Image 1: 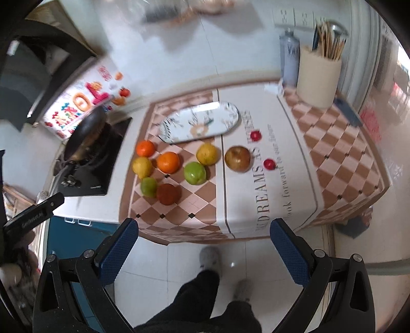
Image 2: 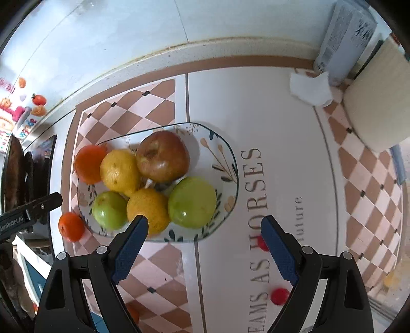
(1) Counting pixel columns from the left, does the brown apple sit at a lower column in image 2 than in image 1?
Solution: yes
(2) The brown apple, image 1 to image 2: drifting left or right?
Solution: left
